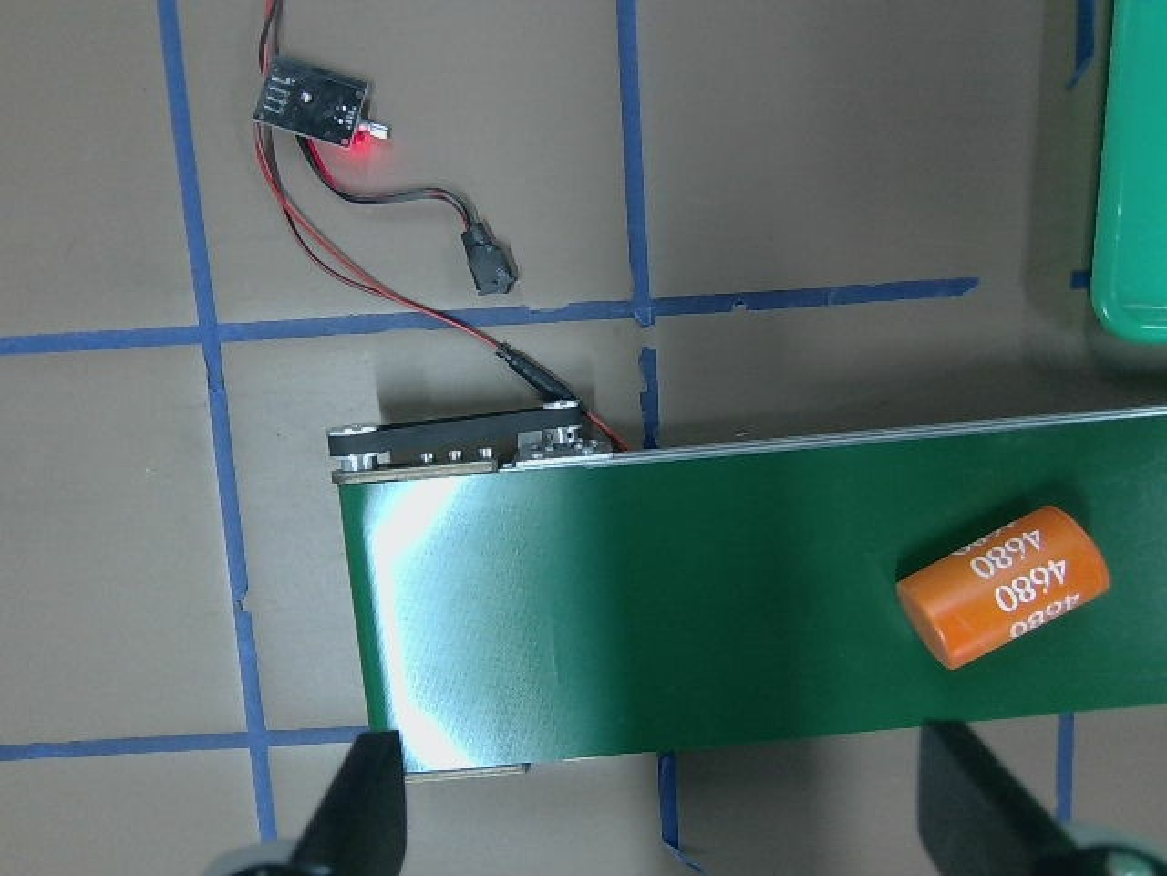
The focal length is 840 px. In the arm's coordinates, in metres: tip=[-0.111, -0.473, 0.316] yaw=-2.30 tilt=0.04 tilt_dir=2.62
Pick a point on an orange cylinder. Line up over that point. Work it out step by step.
Orange cylinder: pixel (1011, 583)
Where the gripper would land: (610, 485)
Offset right in the picture ≈ 0.191 m
Offset up in the picture ≈ -0.048 m
Picture right, in the arm's axes = (cos(yaw), sin(yaw)) = (cos(-2.30), sin(-2.30)) = (-0.666, -0.746)
Picture up, in the arm's axes = (-sin(yaw), cos(yaw)) = (0.746, -0.666)
Move = offset right * picture right + offset up * picture up = 0.191 * (-0.666, -0.746) + (-0.048) * (0.746, -0.666) = (-0.163, -0.111) m
Target = tip + move = (-0.111, -0.473) + (-0.163, -0.111) = (-0.274, -0.584) m
Length of the move = sqrt((-0.163)^2 + (-0.111)^2) = 0.197 m
Already lined up (within 0.02 m)? 0.197 >= 0.02, so no
